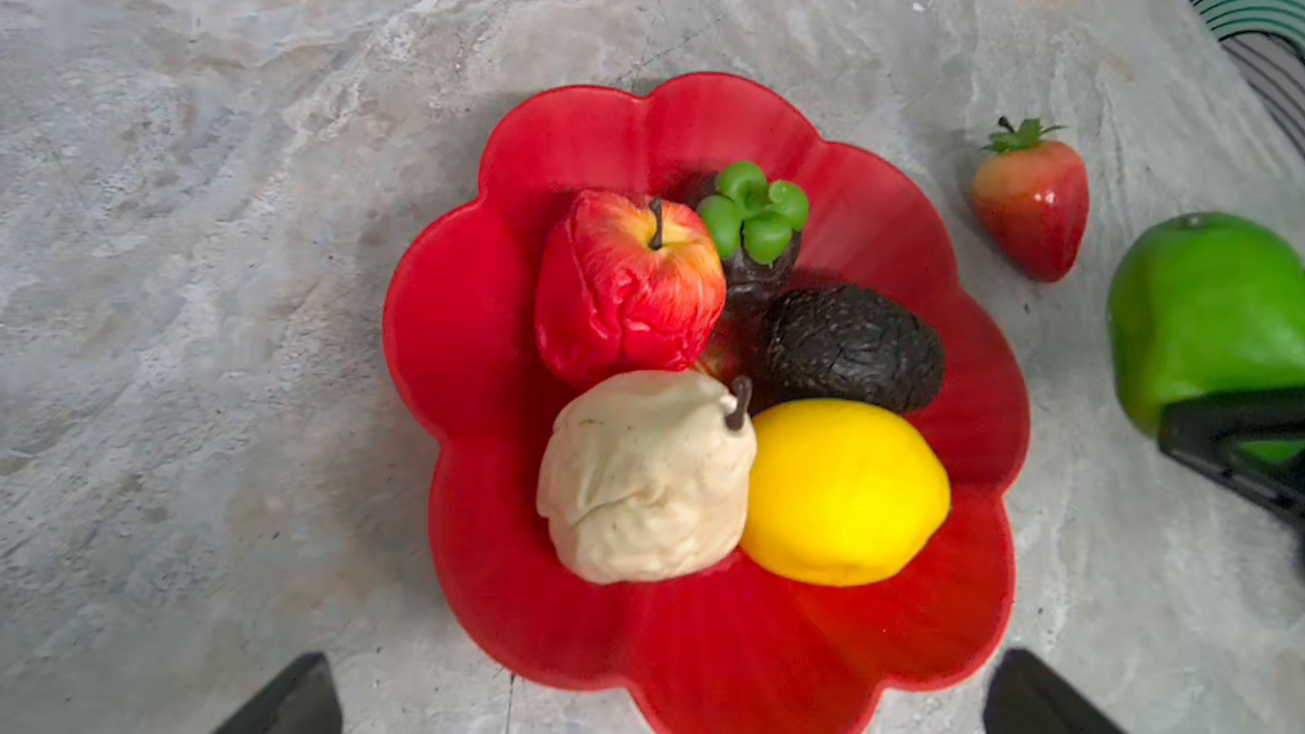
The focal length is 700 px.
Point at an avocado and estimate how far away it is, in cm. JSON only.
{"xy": [845, 343], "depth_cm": 27.5}
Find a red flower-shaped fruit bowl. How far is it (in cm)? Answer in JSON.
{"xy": [755, 662], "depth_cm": 24.4}
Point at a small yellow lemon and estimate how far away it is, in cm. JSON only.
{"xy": [852, 493], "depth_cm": 24.0}
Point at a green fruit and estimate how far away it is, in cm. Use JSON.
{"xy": [1217, 317], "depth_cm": 17.6}
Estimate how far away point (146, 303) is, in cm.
25.7
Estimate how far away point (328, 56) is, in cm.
32.4
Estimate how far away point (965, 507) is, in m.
0.28
